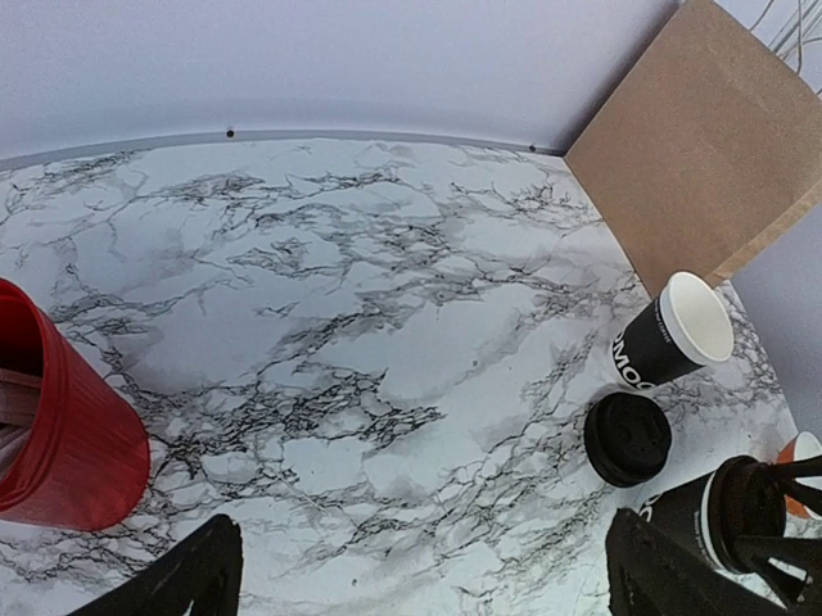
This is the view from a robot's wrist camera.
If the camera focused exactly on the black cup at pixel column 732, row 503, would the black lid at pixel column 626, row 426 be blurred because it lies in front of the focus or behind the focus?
behind the focus
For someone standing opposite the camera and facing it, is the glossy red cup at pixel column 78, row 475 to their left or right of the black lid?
right
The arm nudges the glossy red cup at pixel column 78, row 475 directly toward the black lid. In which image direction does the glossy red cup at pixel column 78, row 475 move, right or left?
right
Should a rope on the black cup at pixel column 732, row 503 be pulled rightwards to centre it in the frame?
no
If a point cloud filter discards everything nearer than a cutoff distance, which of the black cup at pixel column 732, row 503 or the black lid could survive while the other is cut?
the black lid
